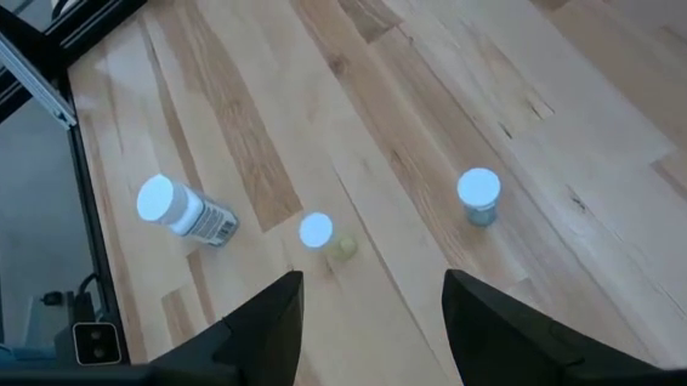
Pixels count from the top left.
Q: After turning the image 90 degrees counterclockwise, is the white cap @ column 476, row 186 above or below the small white-capped bottle @ column 171, row 205?
A: above
Q: Would sliding the small white-capped bottle @ column 171, row 205 a little leftward in the image bring it nearer to the white cap @ column 476, row 186?
A: no
